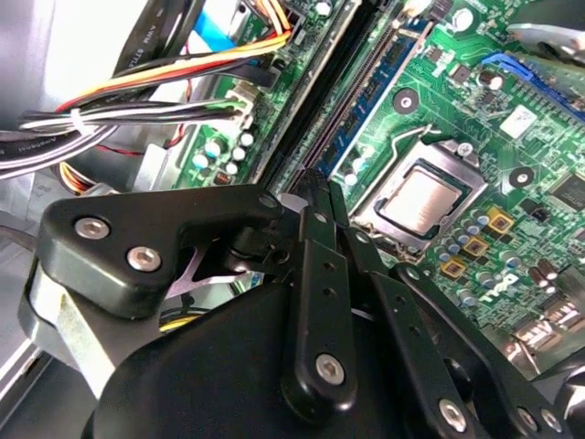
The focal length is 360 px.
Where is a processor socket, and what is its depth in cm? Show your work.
Position in the image: (417, 198)
Opposite edges: (382, 235), (456, 156)
Size in the image = sqrt((456 - 382)^2 + (235 - 156)^2) = 108 px
Physical size: about 5.6 cm
Depth = focal length * physical size / size in the image = 360 * 5.6 / 108 = 18.7 cm
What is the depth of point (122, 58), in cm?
12.0
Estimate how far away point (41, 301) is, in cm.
7.9
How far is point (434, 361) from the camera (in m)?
0.080
